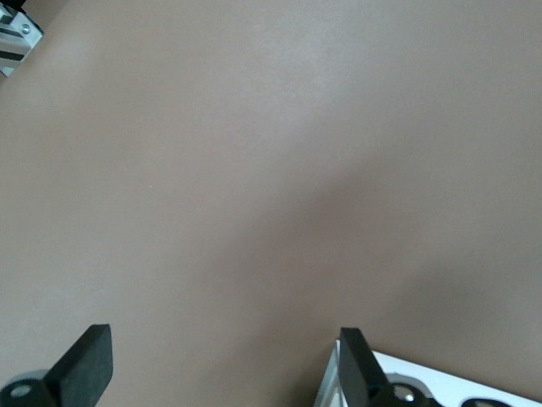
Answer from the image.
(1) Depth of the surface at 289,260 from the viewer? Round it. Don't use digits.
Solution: Fifty-three centimetres
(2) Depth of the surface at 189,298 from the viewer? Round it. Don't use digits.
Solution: Fifty-six centimetres
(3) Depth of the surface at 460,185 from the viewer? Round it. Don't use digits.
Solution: Forty-eight centimetres
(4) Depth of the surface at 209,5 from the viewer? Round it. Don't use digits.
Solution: Forty-six centimetres
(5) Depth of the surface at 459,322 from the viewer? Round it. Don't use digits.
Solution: Fifty-three centimetres
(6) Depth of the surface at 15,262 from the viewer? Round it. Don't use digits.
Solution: Fifty-seven centimetres
